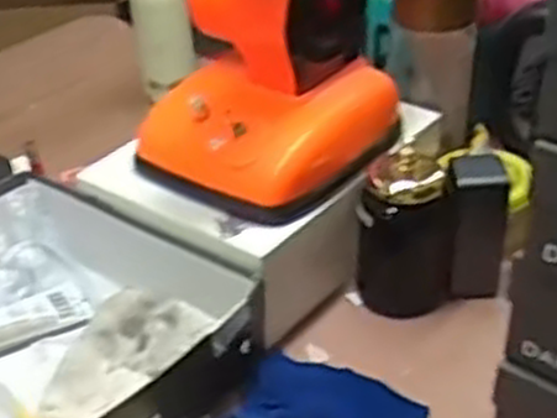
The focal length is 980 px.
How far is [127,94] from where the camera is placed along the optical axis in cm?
135.6

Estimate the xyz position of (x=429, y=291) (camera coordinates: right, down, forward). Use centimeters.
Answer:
(13.9, 7.8, 92.9)

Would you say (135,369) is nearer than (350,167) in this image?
Yes

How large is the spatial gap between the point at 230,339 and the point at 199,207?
0.140 m

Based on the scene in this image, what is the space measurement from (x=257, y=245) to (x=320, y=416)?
150 millimetres

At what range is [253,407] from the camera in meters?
0.791

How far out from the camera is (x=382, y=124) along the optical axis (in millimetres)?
938

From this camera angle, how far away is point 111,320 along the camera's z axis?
825 millimetres

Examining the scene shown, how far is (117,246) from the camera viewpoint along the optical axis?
0.968m

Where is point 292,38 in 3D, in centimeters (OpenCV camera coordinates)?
(1.0, -14.1, 83.9)

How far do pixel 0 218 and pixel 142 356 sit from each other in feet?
0.756

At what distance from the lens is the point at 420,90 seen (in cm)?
103.3

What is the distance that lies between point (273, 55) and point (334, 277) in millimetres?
220

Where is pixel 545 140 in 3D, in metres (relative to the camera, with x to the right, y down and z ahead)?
(0.158, -0.040, 0.608)

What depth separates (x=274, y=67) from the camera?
857mm

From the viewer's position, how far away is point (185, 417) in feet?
2.585

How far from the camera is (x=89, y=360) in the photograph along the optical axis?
0.812 metres

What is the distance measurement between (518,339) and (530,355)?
1.4 cm
